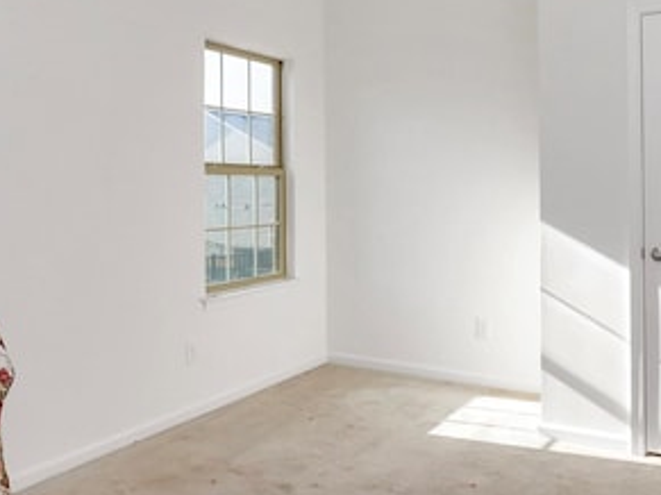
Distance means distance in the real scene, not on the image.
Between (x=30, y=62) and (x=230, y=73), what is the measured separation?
1.54 m

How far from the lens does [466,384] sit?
480 centimetres

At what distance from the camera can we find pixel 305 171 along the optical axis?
5121 mm

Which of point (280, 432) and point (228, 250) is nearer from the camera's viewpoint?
point (280, 432)

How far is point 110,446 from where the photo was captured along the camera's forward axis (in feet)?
11.9

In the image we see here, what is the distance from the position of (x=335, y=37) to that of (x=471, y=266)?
191 centimetres

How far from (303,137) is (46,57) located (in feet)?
6.95

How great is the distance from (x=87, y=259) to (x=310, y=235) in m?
1.96

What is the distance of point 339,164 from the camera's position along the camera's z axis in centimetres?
527

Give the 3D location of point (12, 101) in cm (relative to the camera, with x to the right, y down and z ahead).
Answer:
(-135, -63, 314)

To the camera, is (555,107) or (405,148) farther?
(405,148)

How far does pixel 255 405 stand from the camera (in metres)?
4.38

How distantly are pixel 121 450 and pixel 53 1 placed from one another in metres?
2.13

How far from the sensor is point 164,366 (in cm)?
397

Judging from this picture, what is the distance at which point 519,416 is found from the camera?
412 centimetres

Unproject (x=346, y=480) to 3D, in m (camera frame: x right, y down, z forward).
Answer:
(0.07, 1.00, 3.26)

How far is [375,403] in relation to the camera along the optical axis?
4.41 metres

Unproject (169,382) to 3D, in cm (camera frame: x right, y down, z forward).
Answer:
(-85, 71, 401)

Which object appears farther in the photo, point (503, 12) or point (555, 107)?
point (503, 12)

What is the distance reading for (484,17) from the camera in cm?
462

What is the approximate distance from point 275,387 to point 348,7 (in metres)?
2.66
